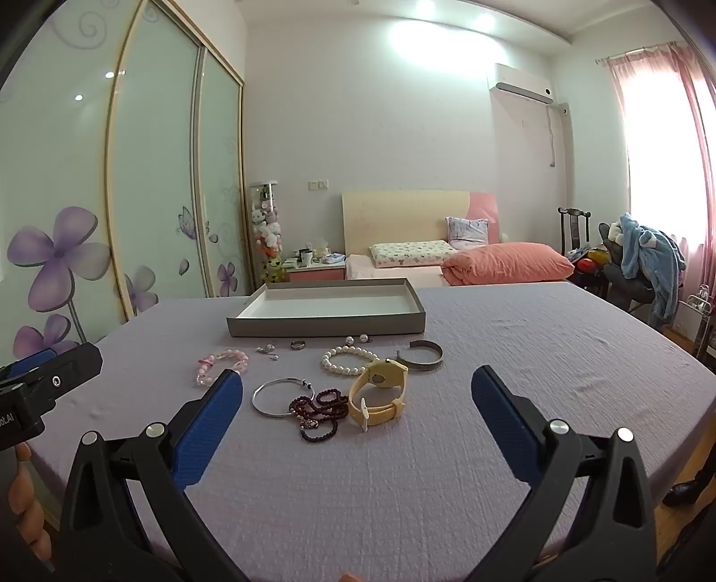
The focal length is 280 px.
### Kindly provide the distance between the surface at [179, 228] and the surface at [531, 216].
approx. 306.2 cm

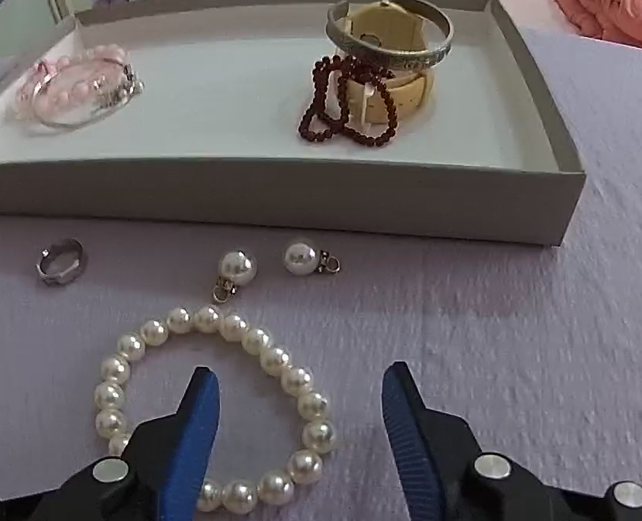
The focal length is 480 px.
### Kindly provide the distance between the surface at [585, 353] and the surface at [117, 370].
approx. 14.7 cm

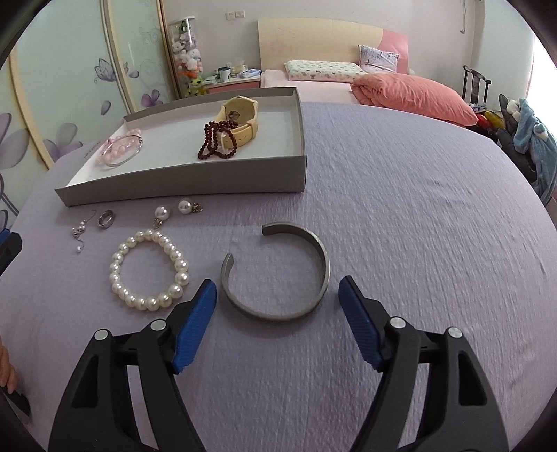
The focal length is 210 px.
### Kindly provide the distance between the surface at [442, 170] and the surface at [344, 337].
approx. 22.0 cm

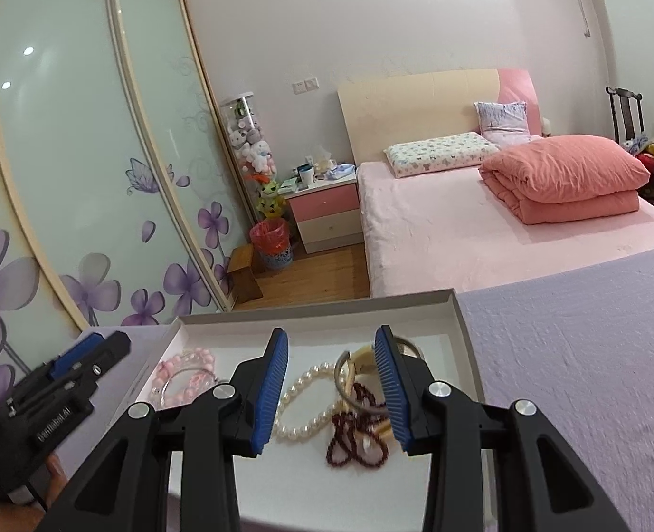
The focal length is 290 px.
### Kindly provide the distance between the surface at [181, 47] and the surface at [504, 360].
approx. 223.5 cm

